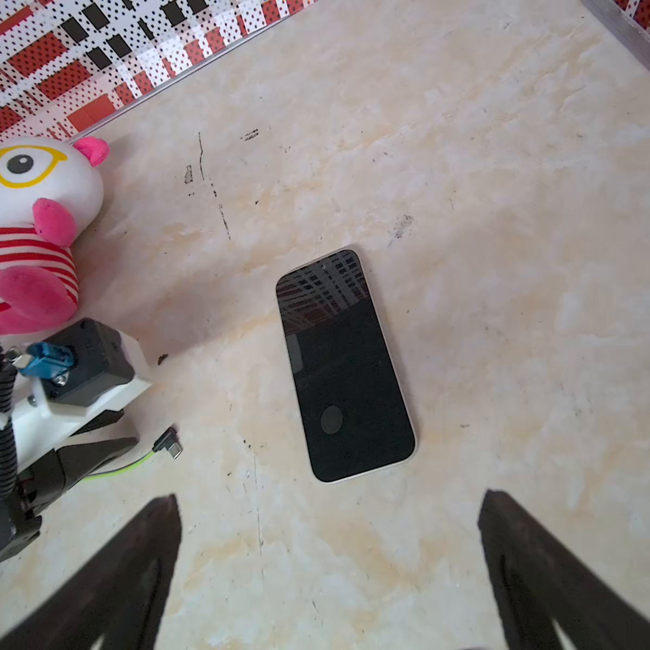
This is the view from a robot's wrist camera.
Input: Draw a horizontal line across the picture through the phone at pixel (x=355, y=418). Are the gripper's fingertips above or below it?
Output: below
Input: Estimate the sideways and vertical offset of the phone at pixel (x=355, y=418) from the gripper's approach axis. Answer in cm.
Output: right by 1.9 centimeters, then down by 7.6 centimeters
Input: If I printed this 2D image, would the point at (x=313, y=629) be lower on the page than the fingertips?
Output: yep
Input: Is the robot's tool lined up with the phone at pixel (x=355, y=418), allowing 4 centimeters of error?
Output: nope
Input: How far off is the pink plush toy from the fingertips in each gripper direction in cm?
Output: left by 26.5 centimeters, then up by 3.5 centimeters, then forward by 27.9 centimeters
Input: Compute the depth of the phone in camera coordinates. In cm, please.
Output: 24.4 centimeters
